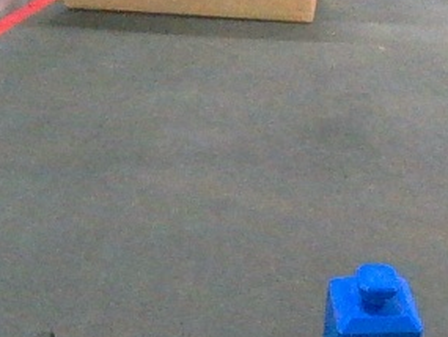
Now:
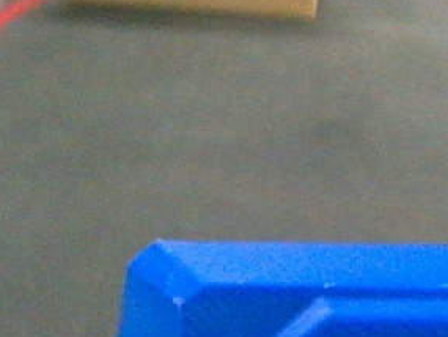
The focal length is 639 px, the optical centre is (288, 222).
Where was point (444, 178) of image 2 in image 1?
[442, 176]
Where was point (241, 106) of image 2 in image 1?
[241, 108]
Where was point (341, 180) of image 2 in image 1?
[341, 179]
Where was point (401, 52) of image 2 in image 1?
[399, 54]
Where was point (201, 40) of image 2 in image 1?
[201, 44]
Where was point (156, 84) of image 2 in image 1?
[156, 88]
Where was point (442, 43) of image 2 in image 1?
[440, 44]
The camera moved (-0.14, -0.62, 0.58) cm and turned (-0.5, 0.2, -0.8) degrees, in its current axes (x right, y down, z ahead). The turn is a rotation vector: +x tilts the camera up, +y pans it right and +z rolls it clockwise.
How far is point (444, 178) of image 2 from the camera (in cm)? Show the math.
Match in image 1: (442, 176)
Lens distortion: small
Corrected for the turn = (442, 176) rotated by (0.5, -0.2, 0.8) degrees = (440, 173)
Shift in y = 173 − 178 = -5 px, too small to triangulate
Depth ≈ 63.1 cm
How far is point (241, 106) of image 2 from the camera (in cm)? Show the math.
Match in image 1: (241, 108)
Lens distortion: small
Corrected for the turn = (241, 108) rotated by (0.5, -0.2, 0.8) degrees = (240, 102)
Shift in y = 102 − 106 = -4 px, too small to triangulate
Depth ≈ 76.6 cm
